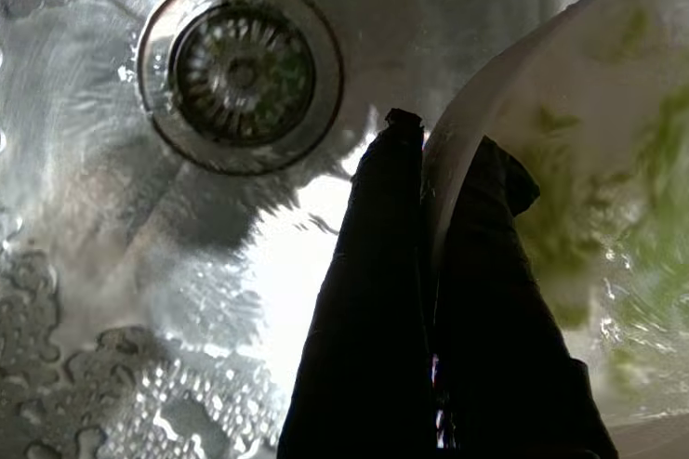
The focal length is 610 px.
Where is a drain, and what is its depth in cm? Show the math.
Position in the image: (239, 62)
Edge pixels: (139, 73), (339, 73)
Size in the image = 339 - 139 = 200 px
Actual size ≈ 11.8 cm
Depth = focal length · actual size / size in the image = 610 · 11.8 / 200 = 36.0 cm
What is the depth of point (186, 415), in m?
0.401
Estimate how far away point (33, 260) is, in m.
0.374
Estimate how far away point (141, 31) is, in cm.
35.1
